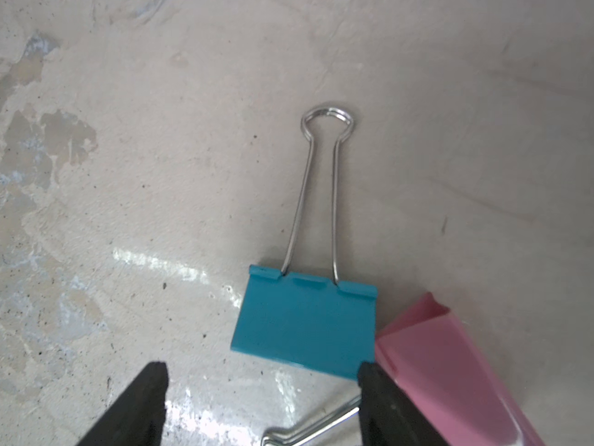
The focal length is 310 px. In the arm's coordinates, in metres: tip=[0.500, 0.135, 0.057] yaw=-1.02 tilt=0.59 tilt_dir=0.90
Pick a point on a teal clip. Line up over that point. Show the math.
Teal clip: at (305, 321)
Spot straight below the gripper: (275, 361)
Offset right in the picture ≈ 0.010 m
Offset up in the picture ≈ 0.013 m
Picture right, in the arm's axes = (cos(yaw), sin(yaw)) = (cos(-1.02), sin(-1.02)) = (0.523, -0.852)
Picture up, in the arm's axes = (-sin(yaw), cos(yaw)) = (0.852, 0.523)
Move = offset right * picture right + offset up * picture up = 0.010 * (0.523, -0.852) + 0.013 * (0.852, 0.523) = (0.016, -0.002) m
Goal = tip + move = (0.500, 0.135) + (0.016, -0.002) = (0.516, 0.133) m
Distance to move = sqrt(0.016^2 + (-0.002)^2) = 0.016 m
Already lined up (within 0.02 m)? 0.016 < 0.02, so yes
